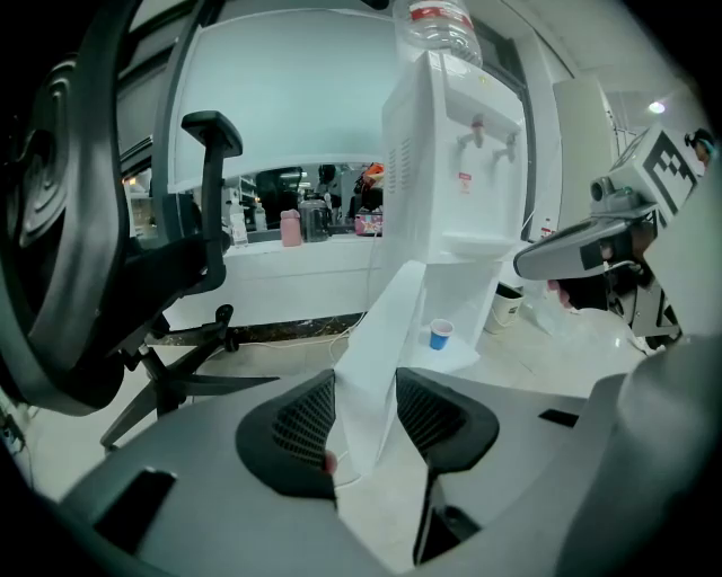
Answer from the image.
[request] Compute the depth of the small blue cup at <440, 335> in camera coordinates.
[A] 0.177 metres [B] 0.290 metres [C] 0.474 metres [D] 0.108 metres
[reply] C
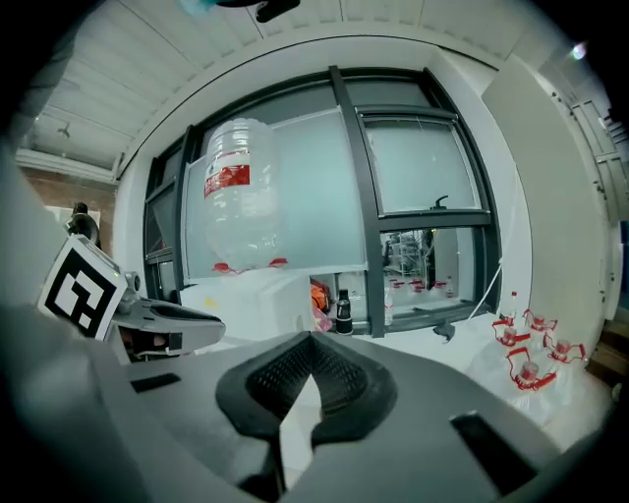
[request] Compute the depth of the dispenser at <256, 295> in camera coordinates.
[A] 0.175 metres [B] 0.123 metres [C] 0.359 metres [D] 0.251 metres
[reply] D
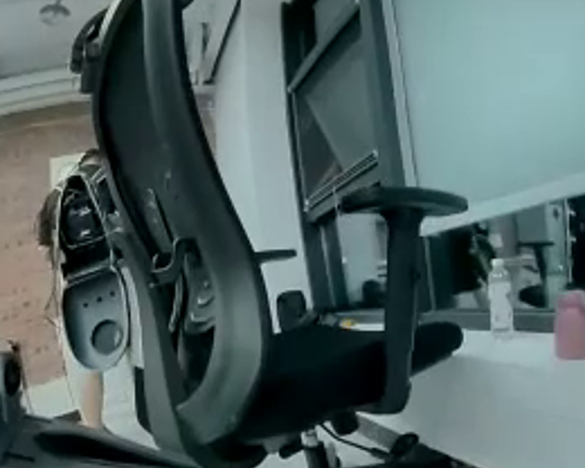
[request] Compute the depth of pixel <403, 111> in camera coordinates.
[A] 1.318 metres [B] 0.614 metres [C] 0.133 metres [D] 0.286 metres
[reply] A
